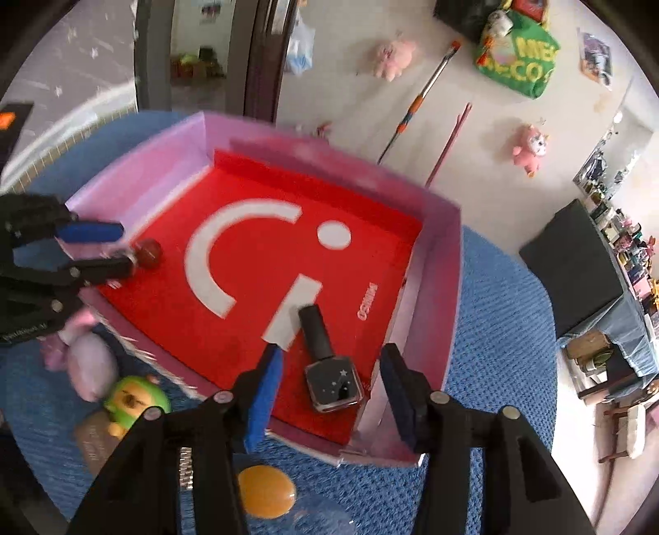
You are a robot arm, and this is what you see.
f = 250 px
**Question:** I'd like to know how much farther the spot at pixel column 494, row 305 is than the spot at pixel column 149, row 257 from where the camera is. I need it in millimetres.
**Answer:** 77 mm

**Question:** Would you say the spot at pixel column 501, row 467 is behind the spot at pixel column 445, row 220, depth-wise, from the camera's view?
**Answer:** Nope

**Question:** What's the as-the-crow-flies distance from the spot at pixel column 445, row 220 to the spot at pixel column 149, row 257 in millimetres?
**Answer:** 269 mm

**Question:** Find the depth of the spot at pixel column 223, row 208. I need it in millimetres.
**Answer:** 236 mm

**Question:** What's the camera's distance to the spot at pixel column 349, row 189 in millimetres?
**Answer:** 242 mm

